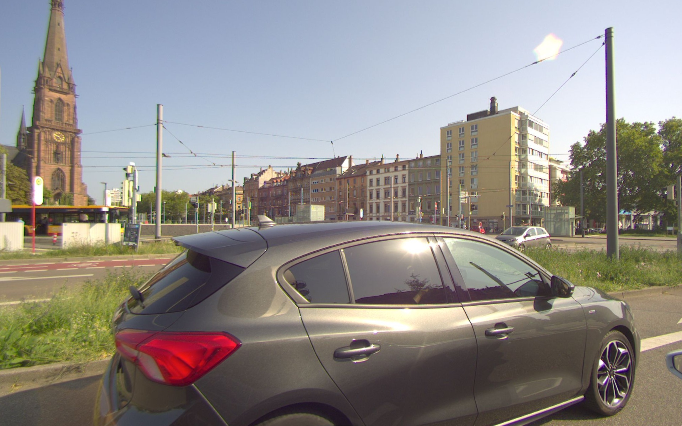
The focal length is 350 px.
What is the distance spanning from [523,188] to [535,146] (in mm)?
8764

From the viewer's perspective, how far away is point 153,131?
17.7 metres

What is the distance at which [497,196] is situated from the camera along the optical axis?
227ft

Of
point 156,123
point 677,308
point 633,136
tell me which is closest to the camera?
point 677,308

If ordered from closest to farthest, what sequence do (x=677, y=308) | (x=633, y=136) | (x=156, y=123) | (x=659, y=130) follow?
1. (x=677, y=308)
2. (x=156, y=123)
3. (x=633, y=136)
4. (x=659, y=130)

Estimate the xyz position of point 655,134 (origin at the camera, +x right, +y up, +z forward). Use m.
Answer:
(58.25, 14.51, 65.25)

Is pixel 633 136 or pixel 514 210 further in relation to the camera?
pixel 514 210

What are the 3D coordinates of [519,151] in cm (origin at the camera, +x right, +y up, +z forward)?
(3544, 1245, 7065)

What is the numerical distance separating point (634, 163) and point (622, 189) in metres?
5.14

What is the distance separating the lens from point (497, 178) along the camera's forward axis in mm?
69103

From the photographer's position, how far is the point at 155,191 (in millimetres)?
17582

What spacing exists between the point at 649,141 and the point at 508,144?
67.7 ft

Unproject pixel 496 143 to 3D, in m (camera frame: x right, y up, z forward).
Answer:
(30.27, 13.68, 69.49)

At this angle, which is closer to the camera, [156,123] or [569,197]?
[156,123]

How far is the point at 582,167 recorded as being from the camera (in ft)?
233

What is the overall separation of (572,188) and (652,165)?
11.9 metres

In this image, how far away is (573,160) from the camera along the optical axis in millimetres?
67019

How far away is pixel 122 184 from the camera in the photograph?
1950 centimetres

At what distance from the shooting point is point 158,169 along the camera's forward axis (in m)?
17.7

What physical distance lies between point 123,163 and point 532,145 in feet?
244

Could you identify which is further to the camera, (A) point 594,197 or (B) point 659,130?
(B) point 659,130

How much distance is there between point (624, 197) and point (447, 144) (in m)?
33.2

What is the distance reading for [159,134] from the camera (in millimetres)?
17674
